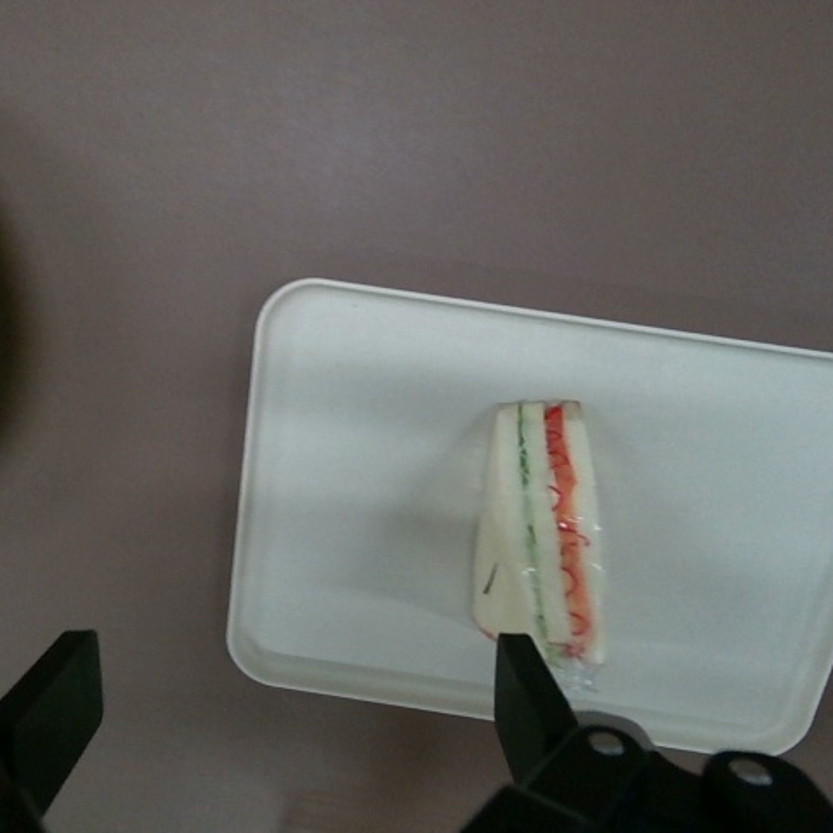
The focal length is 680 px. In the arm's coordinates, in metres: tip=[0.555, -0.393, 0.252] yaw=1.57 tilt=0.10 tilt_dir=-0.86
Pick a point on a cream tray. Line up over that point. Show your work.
Cream tray: at (367, 452)
Spot straight below the gripper: (361, 419)
Gap right in the image ≈ 0.004 m
Gap up in the image ≈ -0.020 m
Image right, in the arm's axes = (cos(yaw), sin(yaw)) = (cos(1.57), sin(1.57)) = (0.001, 1.000)
Image up, in the arm's axes = (-sin(yaw), cos(yaw)) = (-1.000, 0.001)
Move = gap right * image right + gap up * image up = 0.004 * (0.001, 1.000) + (-0.020) * (-1.000, 0.001) = (0.020, 0.004) m
Target = tip + move = (0.555, -0.393) + (0.020, 0.004) = (0.575, -0.389) m
Distance to move = sqrt(0.020^2 + 0.004^2) = 0.02040 m
Lined up already (within 0.02 m)? 0.02040 >= 0.02, so no
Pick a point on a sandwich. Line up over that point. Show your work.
Sandwich: at (549, 530)
Spot straight below the gripper: (361, 419)
Gap right in the image ≈ 0.101 m
Gap up in the image ≈ -0.044 m
Image right, in the arm's axes = (cos(yaw), sin(yaw)) = (cos(1.57), sin(1.57)) = (0.001, 1.000)
Image up, in the arm's axes = (-sin(yaw), cos(yaw)) = (-1.000, 0.001)
Move = gap right * image right + gap up * image up = 0.101 * (0.001, 1.000) + (-0.044) * (-1.000, 0.001) = (0.044, 0.101) m
Target = tip + move = (0.555, -0.393) + (0.044, 0.101) = (0.599, -0.292) m
Distance to move = sqrt(0.044^2 + 0.101^2) = 0.110 m
Lined up already (within 0.02 m)? 0.110 >= 0.02, so no
